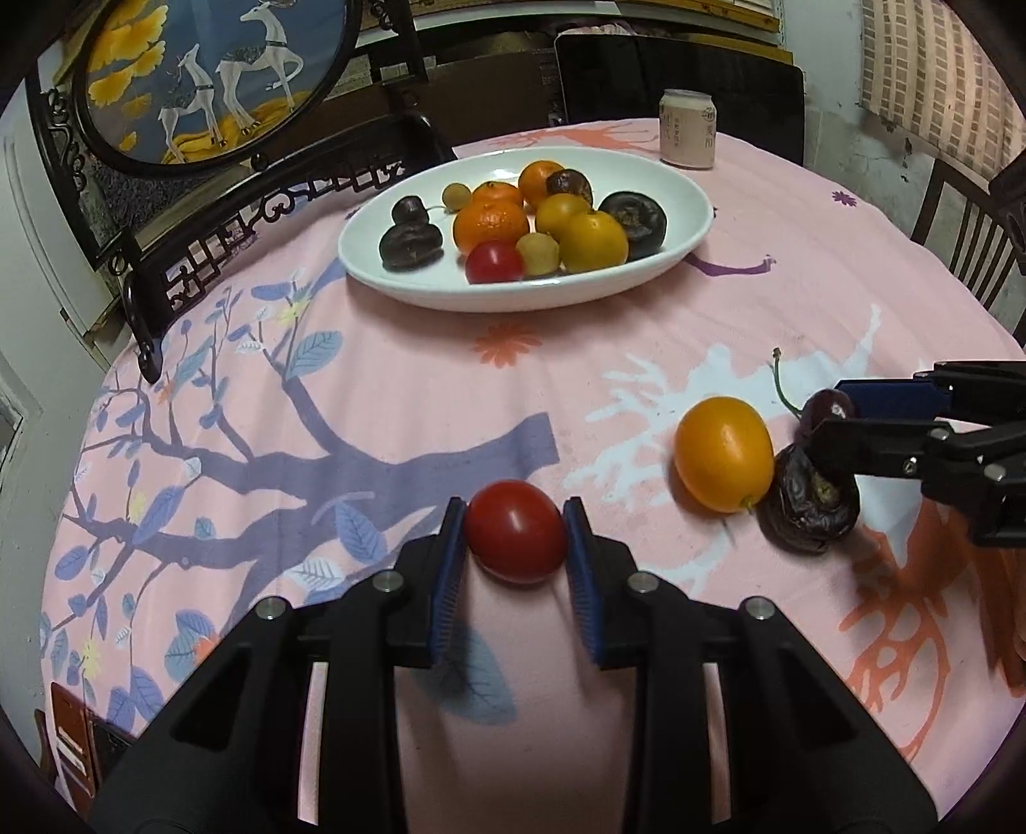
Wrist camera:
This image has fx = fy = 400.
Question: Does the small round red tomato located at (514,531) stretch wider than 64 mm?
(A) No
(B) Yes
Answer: (A) No

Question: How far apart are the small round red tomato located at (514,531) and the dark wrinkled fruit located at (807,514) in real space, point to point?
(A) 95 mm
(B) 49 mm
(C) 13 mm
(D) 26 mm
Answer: (A) 95 mm

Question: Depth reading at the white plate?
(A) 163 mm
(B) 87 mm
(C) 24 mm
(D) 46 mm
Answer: (A) 163 mm

